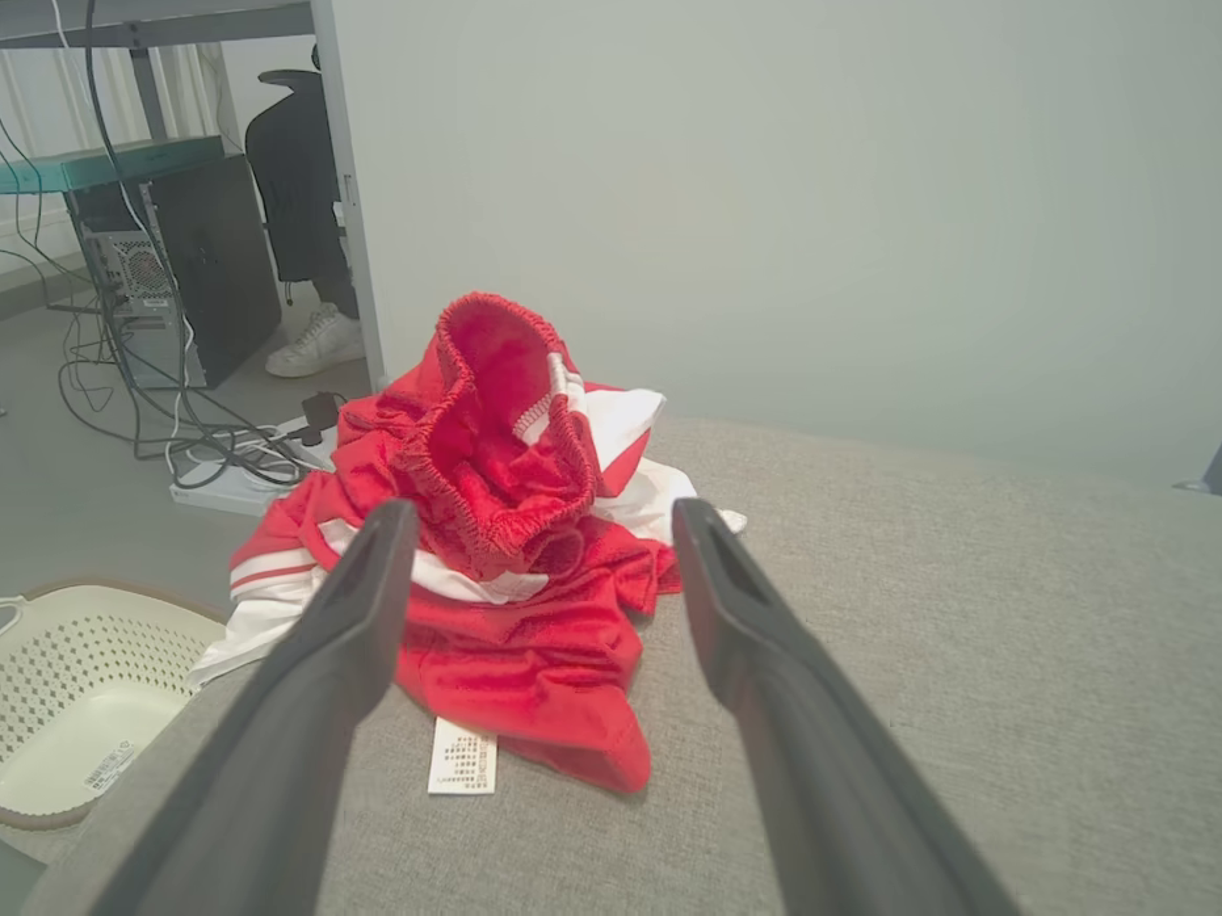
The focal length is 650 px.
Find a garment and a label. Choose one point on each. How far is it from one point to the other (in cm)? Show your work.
Garment: at (492, 438), depth ≈ 30.8 cm
Label: at (463, 749), depth ≈ 24.9 cm
Gap across the image ≈ 12.4 cm
Depth gap = 30.8 − 24.9 = 5.9 cm
Distance = √(gap across the image² + depth gap²) = √(12.4² + 5.9²) = 13.7 cm
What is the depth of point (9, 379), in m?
1.503
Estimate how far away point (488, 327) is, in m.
0.278
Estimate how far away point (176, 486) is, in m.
1.153
